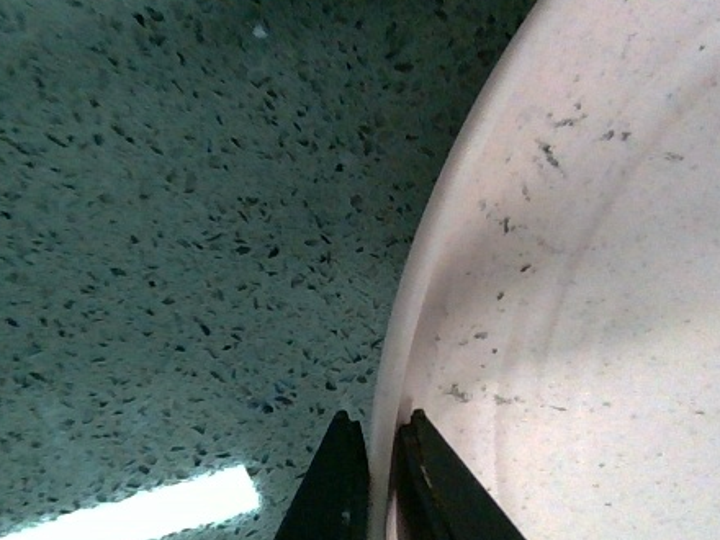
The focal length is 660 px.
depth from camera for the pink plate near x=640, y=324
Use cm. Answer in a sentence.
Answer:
It's roughly 11.9cm from the lens.
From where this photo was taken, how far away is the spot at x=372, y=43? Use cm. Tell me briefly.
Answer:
Around 12.3cm.
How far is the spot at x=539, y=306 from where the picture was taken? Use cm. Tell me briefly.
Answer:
Around 11.4cm.
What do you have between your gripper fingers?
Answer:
The rim of a pale pink plate-like object
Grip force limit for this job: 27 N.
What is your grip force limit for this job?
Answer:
27 N
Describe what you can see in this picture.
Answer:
A pale pink plate-like object with dark scuff marks lies on a dark speckled surface, with its rim between two black gripper fingertips and a bright reflection at the lower left.
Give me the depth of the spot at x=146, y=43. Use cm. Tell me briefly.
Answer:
Close to 12.0cm.
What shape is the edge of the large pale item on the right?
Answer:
Curved, like part of a circle
